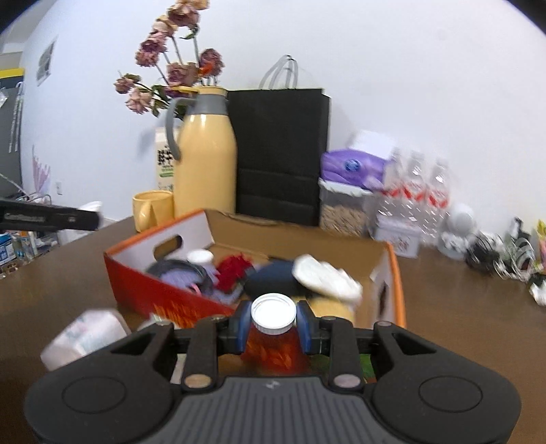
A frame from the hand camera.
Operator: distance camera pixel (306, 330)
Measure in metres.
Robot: 0.099 m
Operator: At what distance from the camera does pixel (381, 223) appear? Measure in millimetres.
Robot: 494 mm
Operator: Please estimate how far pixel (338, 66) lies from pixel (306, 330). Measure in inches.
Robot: 25.6 in
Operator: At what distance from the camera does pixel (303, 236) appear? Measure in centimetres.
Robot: 40.0 cm
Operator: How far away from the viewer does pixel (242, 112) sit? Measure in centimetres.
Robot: 54.6 cm
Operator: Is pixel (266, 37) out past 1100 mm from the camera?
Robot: No
